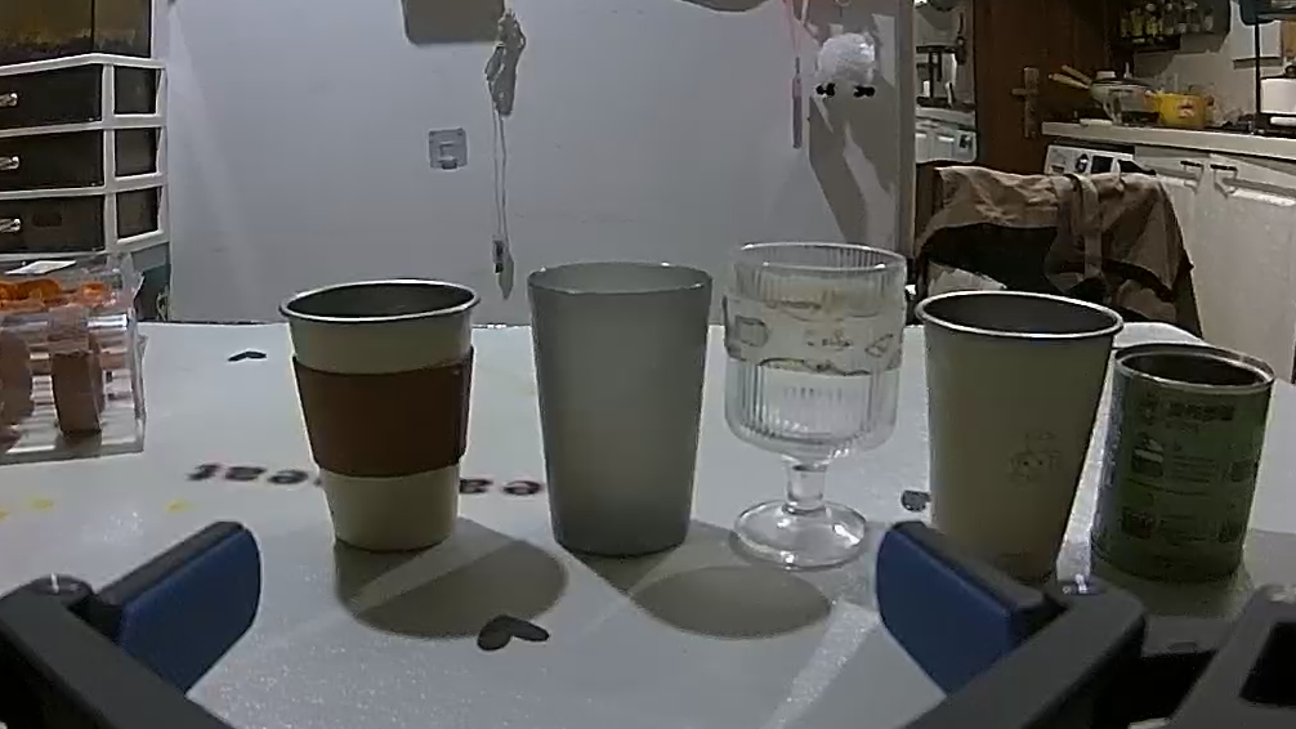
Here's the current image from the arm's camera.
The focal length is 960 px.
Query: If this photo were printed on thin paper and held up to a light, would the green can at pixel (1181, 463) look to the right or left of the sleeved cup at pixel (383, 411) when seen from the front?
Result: Right.
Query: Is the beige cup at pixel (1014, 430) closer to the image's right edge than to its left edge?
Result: Yes.
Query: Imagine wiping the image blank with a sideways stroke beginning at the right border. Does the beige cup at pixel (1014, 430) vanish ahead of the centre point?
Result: Yes.
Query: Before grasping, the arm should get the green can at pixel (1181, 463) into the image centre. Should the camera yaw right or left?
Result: Right.
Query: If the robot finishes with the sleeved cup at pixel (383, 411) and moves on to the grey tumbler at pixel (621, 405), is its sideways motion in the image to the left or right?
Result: Right.
